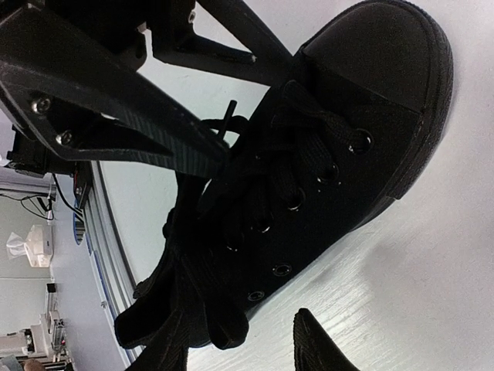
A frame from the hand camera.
gripper lateral delta to the shoe located at (x=338, y=141) (centimetres; positive means right): +3
the shoe located at (x=338, y=141) ahead of fingertips along the tool axis (centimetres): 3
wrist frame vert delta from the gripper's centerline to the shoe located at (x=338, y=141) (centimetres; use signs: + is down): -6
